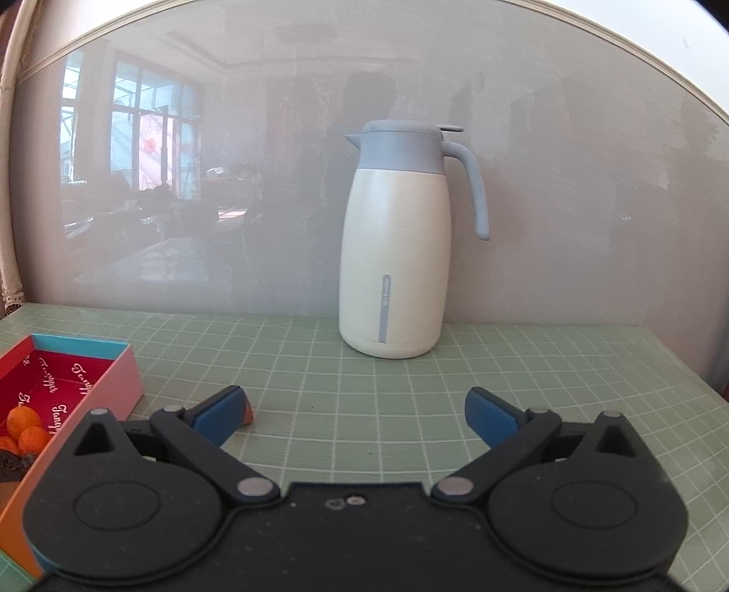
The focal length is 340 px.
[request] Determine whether the point at [594, 179] is positioned at a distance of less than 90 cm from the camera.
[reply] Yes.
[request] Let me check the distance from the grey-blue lid near [401, 127] to the green grid mat near [364, 387].
[reply] Approx. 27.0 cm.
[request] Say the depth of the grey-blue lid near [401, 127].
[reply] Approx. 31.0 cm.
[request] How much farther off is the point at [346, 22] than the point at [135, 519]?
[reply] Approx. 31.4 cm.
[request] The box near [119, 387] or the green grid mat near [364, 387], farther from camera?
[reply] The green grid mat.
